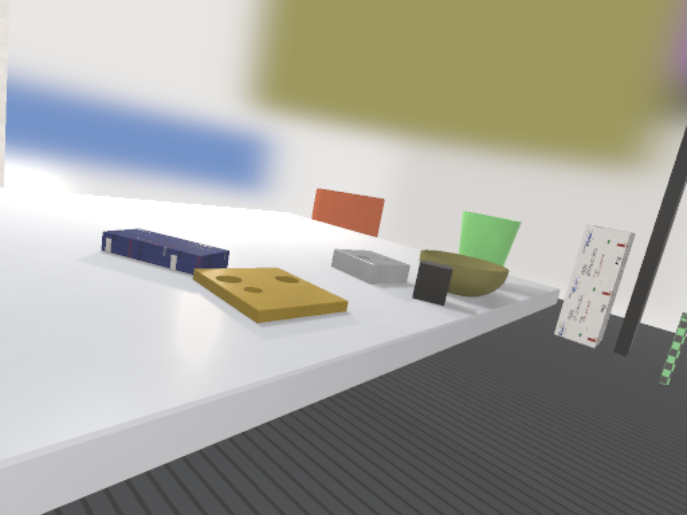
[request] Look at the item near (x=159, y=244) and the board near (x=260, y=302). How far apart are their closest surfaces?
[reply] 0.008 m
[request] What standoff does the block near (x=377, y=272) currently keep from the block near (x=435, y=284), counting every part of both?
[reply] 0.040 m
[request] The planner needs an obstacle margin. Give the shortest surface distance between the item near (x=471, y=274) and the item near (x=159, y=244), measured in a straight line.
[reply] 0.253 m
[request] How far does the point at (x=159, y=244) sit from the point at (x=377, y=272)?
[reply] 0.254 m
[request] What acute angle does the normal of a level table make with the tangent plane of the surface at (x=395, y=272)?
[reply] 0 deg
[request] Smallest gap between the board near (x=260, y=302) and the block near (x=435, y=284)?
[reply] 0.122 m
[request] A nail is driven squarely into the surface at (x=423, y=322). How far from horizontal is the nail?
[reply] 89 deg
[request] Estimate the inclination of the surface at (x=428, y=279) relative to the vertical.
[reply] 0 deg
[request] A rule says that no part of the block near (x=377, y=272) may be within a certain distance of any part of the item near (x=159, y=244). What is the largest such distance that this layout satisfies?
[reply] 0.160 m
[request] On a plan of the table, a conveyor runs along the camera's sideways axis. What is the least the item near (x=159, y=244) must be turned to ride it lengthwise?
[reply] 16 deg
